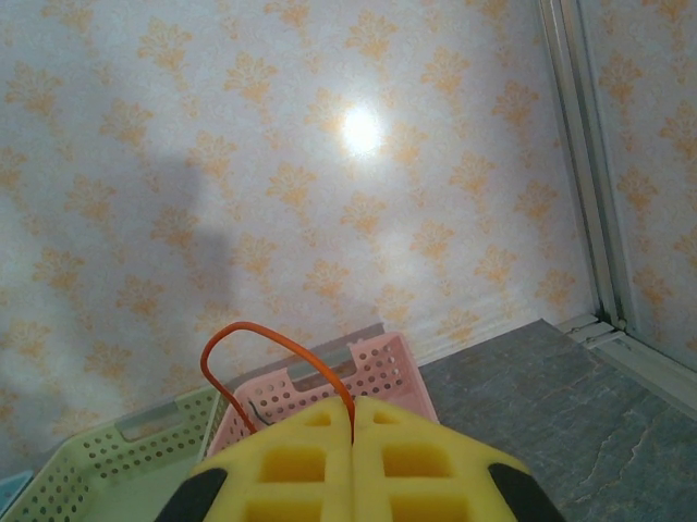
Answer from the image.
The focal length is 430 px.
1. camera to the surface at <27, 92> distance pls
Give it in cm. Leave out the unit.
44.0
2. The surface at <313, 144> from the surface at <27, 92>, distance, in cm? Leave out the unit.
30.0
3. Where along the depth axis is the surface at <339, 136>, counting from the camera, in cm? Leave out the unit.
49.2
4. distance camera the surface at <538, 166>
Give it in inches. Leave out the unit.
20.9
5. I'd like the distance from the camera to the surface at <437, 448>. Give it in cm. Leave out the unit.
7.1
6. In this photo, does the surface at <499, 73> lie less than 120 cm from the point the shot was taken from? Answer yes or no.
yes
